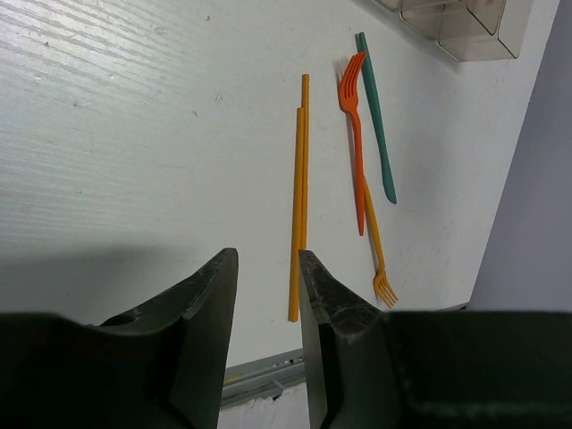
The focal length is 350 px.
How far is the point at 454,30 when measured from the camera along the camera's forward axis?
0.33 m

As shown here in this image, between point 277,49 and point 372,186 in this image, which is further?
point 372,186

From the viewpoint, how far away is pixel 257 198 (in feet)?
0.87

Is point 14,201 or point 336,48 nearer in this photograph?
point 14,201

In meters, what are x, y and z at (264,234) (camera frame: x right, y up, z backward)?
(-0.012, -0.013, -0.277)

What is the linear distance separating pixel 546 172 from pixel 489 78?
1.016 feet

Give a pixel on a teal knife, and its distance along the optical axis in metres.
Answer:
(376, 125), 0.338 metres

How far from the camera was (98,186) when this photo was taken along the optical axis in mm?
188

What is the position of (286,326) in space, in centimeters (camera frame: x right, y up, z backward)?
(0.7, -10.1, -32.5)

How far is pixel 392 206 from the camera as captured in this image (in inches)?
15.79

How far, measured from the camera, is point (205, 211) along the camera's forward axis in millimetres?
236

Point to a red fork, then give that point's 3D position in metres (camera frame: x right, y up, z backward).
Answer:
(356, 134), at (0.069, 0.075, -0.316)

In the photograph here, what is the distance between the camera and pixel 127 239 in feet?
0.67

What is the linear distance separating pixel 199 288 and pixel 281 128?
0.616 feet

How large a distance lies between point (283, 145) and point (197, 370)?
0.21m

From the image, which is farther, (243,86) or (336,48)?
(336,48)

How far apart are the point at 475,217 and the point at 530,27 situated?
1.032ft

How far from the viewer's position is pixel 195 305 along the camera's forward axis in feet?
0.28

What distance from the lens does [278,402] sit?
339 millimetres
